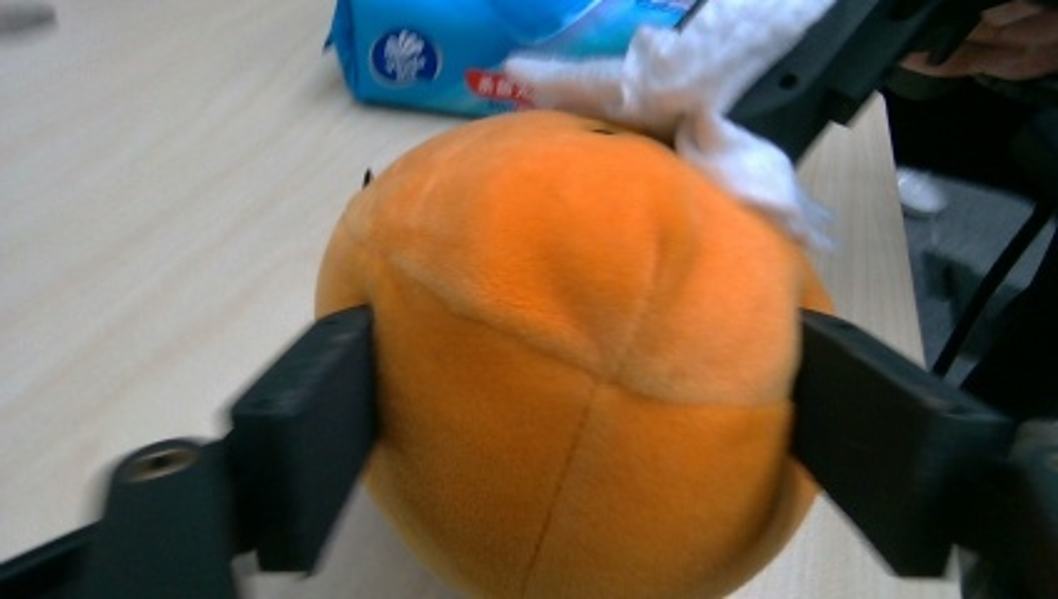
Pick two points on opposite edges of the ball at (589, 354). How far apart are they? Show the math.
Physical size ~ 6.2 cm
Edges: (378, 354), (797, 354)
Apparent size = 797 - 378 = 419 px
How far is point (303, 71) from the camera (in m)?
0.316
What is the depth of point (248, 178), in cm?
24.9
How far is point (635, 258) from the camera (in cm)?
7.0
